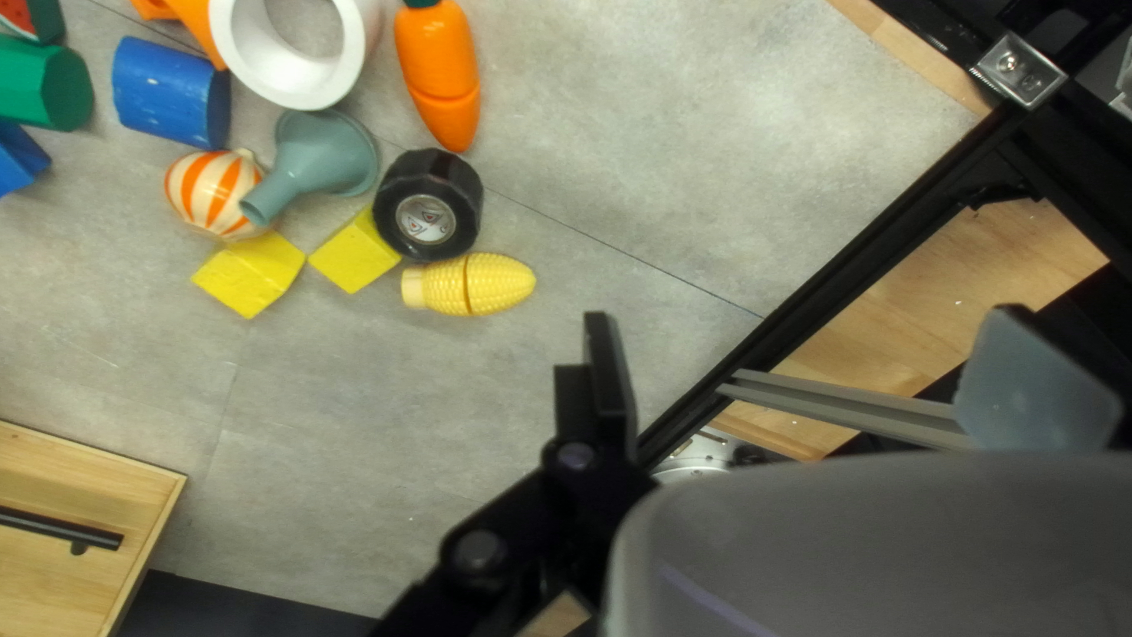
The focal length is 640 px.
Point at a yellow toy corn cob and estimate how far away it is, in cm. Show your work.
Pixel: (469, 284)
Edges: (401, 284), (535, 284)
Size in the image = 535 − 401 = 134 px
Physical size ≈ 8.0 cm
Distance = focal length × physical size ÷ size in the image = 640 × 8.0 ÷ 134 = 38.2 cm
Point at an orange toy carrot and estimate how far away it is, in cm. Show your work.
Pixel: (442, 72)
Edges: (406, 84), (477, 69)
Size in the image = √((477 − 406)² + (84 − 69)²) = 73 px
Physical size ≈ 3.3 cm
Distance = focal length × physical size ÷ size in the image = 640 × 3.3 ÷ 73 = 28.9 cm
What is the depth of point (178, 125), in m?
0.30
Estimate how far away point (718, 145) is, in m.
0.34
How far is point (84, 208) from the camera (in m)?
0.38
